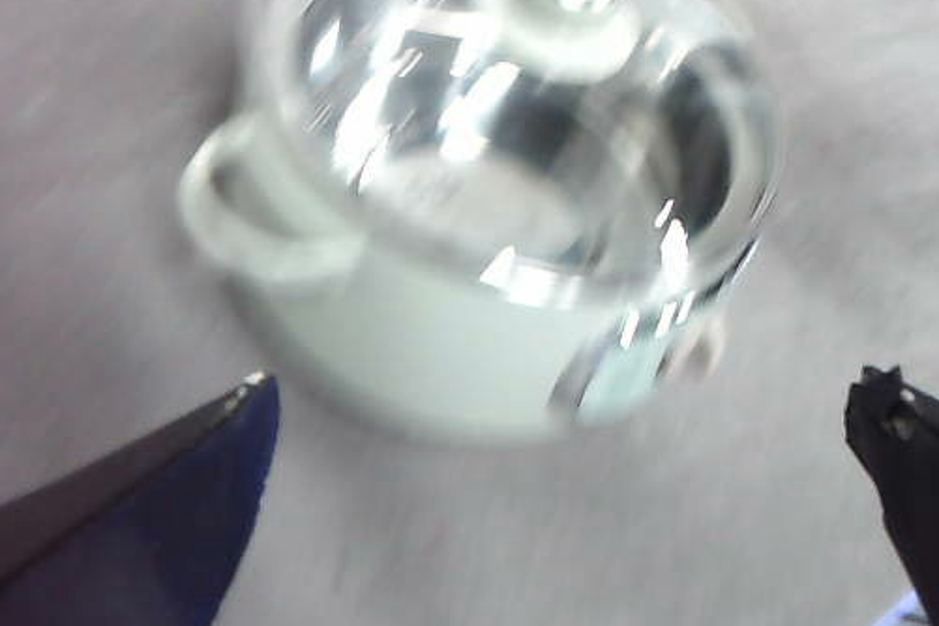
Question: Lateral offset direction of the pot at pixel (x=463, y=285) relative to the TCP: left or right?
Answer: left

Question: Suppose you drive the end effector forward by 12 centimeters. Would you still come up short of the pot?
Answer: yep

